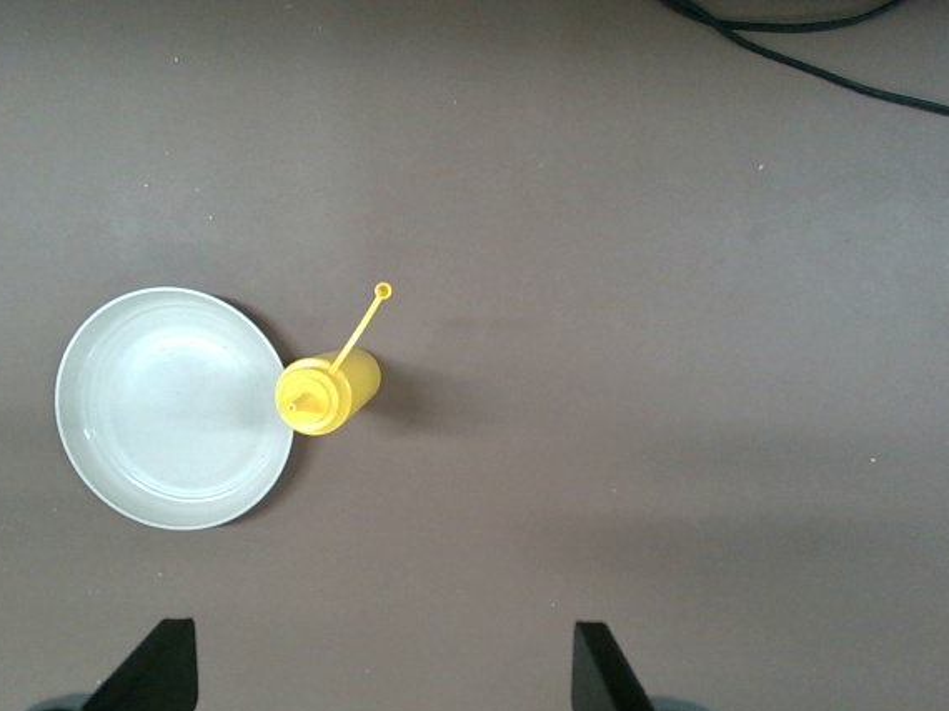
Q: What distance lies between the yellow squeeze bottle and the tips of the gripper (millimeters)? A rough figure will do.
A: 233 mm.
